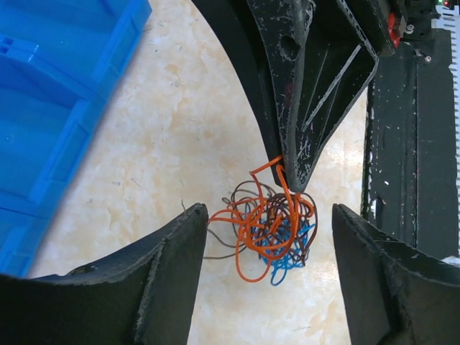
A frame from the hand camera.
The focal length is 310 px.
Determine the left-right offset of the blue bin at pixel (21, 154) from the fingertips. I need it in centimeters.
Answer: 31.8 cm to the left.
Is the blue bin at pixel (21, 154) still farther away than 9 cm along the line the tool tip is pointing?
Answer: Yes
